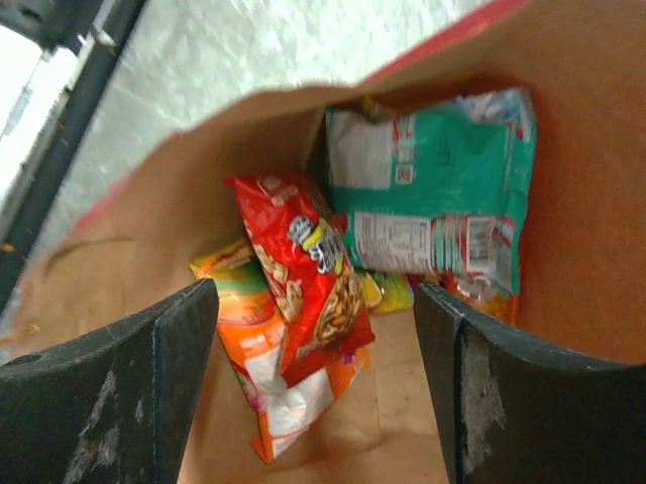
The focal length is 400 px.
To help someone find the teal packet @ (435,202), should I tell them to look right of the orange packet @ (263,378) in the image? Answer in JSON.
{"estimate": "yes"}
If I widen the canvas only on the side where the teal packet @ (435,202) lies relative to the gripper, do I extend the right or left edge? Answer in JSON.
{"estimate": "right"}
